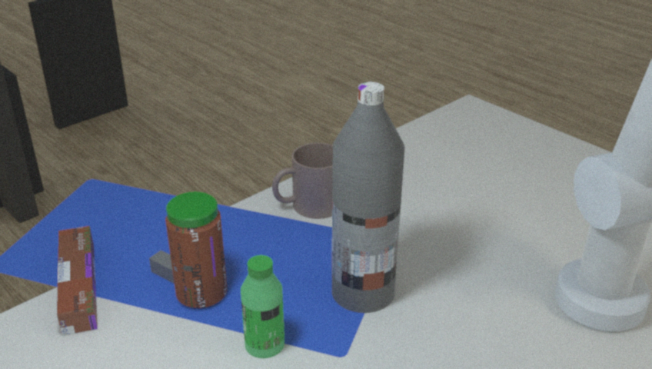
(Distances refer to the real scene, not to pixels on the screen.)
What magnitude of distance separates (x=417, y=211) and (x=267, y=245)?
25.5 cm

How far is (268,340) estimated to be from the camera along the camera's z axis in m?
0.906

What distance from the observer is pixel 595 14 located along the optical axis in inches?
167.13

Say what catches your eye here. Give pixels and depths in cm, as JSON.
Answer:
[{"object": "bottle", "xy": [366, 205], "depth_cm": 89.8}, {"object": "mug", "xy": [309, 181], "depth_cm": 114.0}]

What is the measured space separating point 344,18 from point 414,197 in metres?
3.118

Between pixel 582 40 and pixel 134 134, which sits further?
pixel 582 40

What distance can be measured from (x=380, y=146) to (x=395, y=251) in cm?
16.8

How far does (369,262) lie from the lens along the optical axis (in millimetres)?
945

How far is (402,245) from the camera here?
1.118 m

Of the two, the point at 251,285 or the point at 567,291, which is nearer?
the point at 251,285

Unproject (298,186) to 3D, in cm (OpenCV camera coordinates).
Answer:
(-4.3, 0.3, 115.8)

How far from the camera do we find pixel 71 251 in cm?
104.2

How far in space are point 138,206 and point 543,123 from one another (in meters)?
2.295

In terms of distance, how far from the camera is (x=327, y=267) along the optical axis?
1074 millimetres

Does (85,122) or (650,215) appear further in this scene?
(85,122)

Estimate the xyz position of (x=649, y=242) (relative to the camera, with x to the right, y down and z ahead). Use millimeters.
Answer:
(492, 88, 1126)

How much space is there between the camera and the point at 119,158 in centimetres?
286.7

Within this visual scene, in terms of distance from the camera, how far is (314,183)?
3.740 ft
